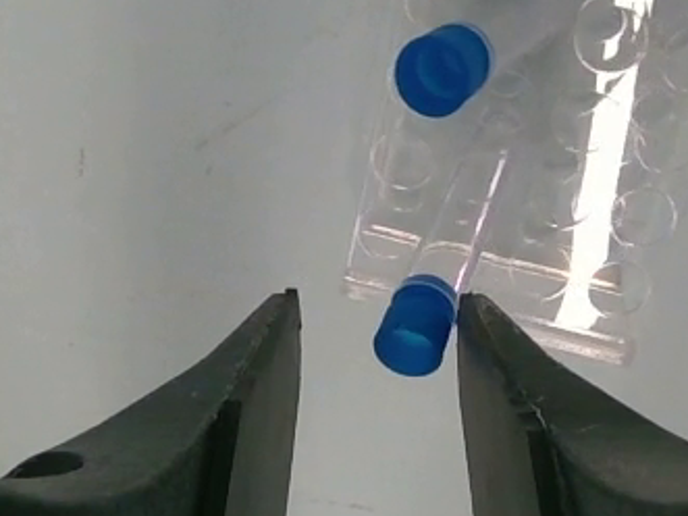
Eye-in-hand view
The distance from the camera to the surface at x=653, y=273 is 225 millimetres.
Going straight from the surface at x=526, y=5 to the surface at x=653, y=273 covers 83 millimetres.
In this photo, of the surface at x=614, y=252 and the surface at x=150, y=485, the more distant one is the surface at x=614, y=252.
